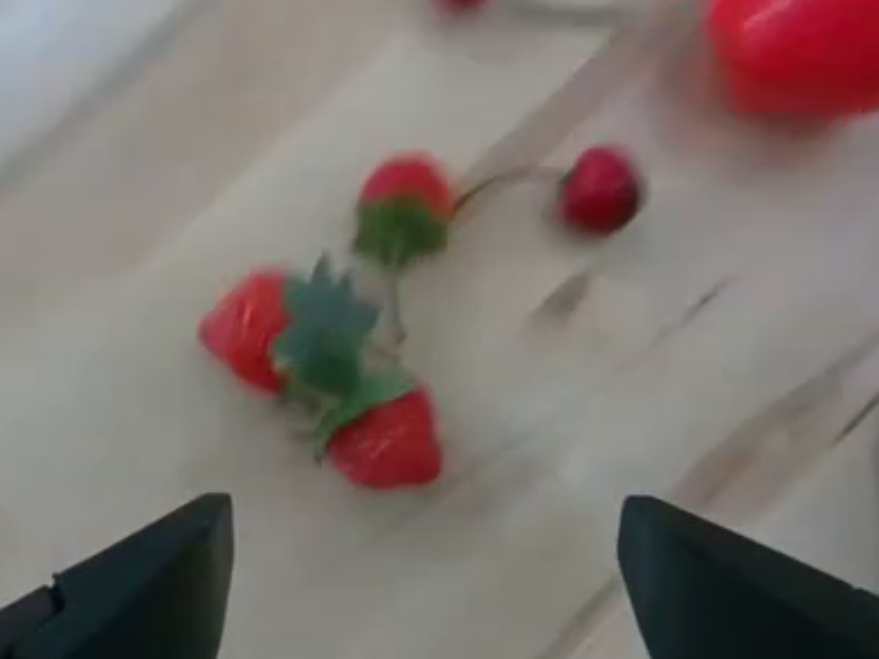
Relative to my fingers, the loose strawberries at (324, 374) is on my left.
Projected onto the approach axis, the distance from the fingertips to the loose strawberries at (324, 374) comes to 8.3cm.
